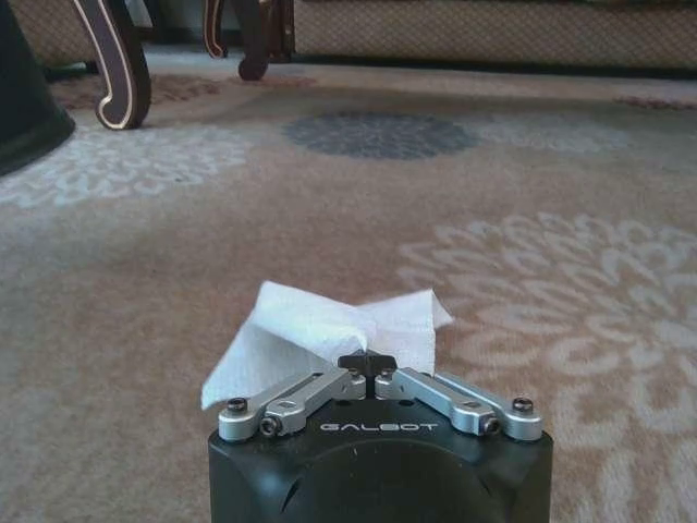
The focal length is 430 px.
Question: Is the distance from the camera to pixel (117,361) greater than the distance to pixel (107,68)?
Answer: no

Question: Estimate the distance between the camera and pixel (132,497).
Answer: 0.200 m

Question: For this image, determine the depth of pixel (76,56).
Answer: 1.284 m

Question: Estimate the real-world distance between pixel (132,497) and pixel (254,331).
Answer: 0.118 m

Question: Can you estimate how far pixel (76,56) is from pixel (151,206)?
Answer: 1.135 m

Question: For pixel (378,36) and pixel (151,206), how much farther from the camera is the first?
Answer: 1.206 m

Question: distance from camera to pixel (254,331)?
Answer: 0.291 m

Question: Distance, pixel (378,36) to pixel (117,361)?
Answer: 1.750 m

